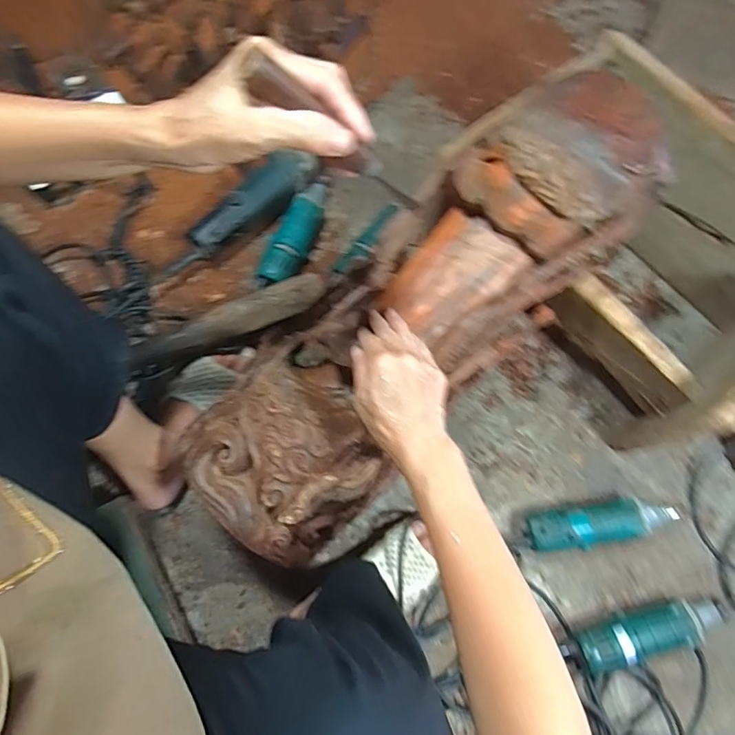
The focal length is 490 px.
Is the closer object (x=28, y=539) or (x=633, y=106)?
(x=28, y=539)

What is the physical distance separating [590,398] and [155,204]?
742 mm

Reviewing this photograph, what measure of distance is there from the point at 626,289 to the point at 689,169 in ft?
0.676

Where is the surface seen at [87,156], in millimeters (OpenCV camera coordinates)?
(-184, -138, 319)

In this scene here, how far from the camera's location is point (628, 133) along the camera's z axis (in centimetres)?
47.2

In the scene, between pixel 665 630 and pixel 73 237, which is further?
pixel 73 237

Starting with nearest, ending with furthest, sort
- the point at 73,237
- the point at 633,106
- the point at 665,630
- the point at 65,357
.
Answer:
the point at 65,357 < the point at 633,106 < the point at 665,630 < the point at 73,237

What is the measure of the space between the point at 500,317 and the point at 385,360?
136mm

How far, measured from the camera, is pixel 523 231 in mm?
484

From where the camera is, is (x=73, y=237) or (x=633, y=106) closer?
(x=633, y=106)

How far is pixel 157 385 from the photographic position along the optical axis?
0.697m

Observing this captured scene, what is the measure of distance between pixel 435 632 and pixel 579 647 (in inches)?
6.83

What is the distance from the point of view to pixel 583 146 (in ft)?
1.541

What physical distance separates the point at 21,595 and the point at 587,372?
28.01 inches

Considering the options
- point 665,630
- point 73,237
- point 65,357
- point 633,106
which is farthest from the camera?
point 73,237

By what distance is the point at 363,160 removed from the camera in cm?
35.2

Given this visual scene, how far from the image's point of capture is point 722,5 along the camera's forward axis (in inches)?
33.14

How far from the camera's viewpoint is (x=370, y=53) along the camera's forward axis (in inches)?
34.89

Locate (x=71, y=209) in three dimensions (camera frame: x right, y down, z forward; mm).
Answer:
(-474, -253, 780)

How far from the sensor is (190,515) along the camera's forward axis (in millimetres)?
658

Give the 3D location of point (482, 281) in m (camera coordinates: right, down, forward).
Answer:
(0.117, -0.088, 0.497)

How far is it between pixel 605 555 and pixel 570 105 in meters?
0.556

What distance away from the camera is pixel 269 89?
296 millimetres
